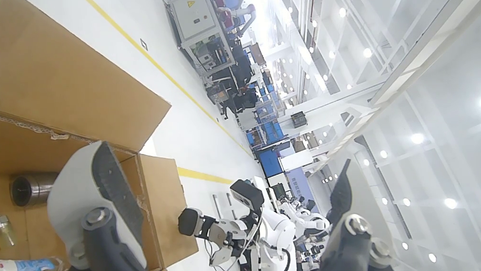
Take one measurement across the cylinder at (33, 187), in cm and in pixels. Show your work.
Actual span ≈ 5.3 cm
Opposite edges: (33, 173), (35, 205)
Apparent span = √((35 − 33)² + (205 − 173)²) = 32 px
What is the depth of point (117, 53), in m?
2.075
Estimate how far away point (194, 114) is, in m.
3.650
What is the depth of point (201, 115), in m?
4.058
